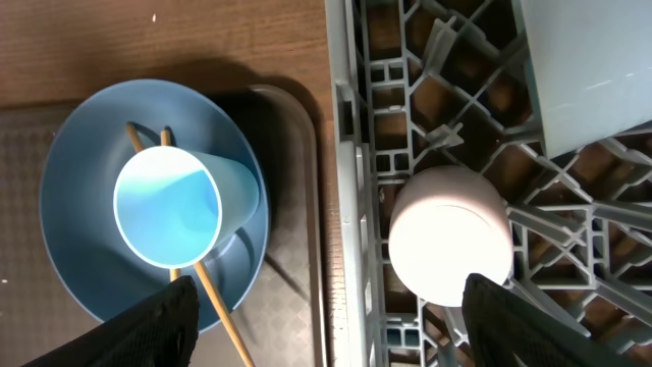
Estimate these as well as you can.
Relative to the light blue cup at column 186, row 195, does the gripper go away from or toward it when sliding slightly left in the camera's view?
Answer: Toward
Suppose a hand presses on the camera-view right side of the light blue cup at column 186, row 195 and shoves it sideways; will the light blue cup at column 186, row 195 go toward the gripper or away from the gripper?
Answer: Away from the gripper
If I push the blue plate at column 109, row 279 from its right side, will it move toward the centre or away from the centre of the photo?
Answer: Away from the centre
Rotate the picture 90 degrees anticlockwise: which edge, top or bottom, is the blue plate at column 109, row 279 now closer to?
Answer: Bottom
